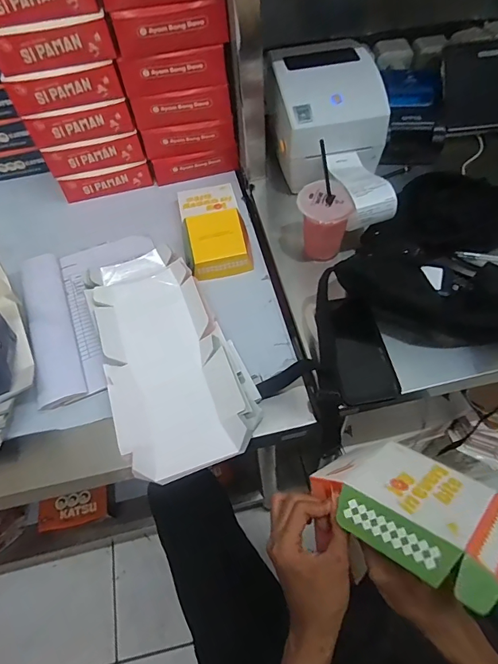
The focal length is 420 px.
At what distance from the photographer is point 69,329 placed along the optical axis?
67.9 cm

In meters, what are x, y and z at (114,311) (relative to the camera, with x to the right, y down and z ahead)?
(-0.211, -0.032, 0.661)

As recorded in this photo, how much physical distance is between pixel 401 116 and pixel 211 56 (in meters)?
0.379

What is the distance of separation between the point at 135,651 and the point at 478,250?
4.171 ft

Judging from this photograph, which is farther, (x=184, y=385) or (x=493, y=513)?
(x=184, y=385)

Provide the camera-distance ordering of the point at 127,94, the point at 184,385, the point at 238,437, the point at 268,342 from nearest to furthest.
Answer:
the point at 238,437
the point at 184,385
the point at 268,342
the point at 127,94

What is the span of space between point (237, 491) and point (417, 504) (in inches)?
30.78

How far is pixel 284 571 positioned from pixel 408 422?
23.57 inches

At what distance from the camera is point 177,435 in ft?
1.819

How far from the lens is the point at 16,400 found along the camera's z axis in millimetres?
600

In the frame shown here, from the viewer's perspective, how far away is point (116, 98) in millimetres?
731

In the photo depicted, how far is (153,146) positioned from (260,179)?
0.707ft

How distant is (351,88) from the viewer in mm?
704

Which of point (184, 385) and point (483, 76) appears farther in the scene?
point (483, 76)

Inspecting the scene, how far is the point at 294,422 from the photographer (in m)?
0.594

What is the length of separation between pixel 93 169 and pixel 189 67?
26.4 centimetres

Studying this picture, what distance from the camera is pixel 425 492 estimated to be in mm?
394

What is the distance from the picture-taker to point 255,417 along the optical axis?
0.562 meters

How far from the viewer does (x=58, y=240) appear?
2.785 ft

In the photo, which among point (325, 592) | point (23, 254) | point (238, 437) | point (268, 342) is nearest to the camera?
point (325, 592)

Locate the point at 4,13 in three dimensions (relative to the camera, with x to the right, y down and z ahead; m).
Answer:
(-0.349, -0.456, 0.603)

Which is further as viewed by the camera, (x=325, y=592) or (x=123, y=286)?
(x=123, y=286)

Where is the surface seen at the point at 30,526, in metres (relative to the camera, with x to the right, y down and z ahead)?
(-0.576, 0.512, 1.114)
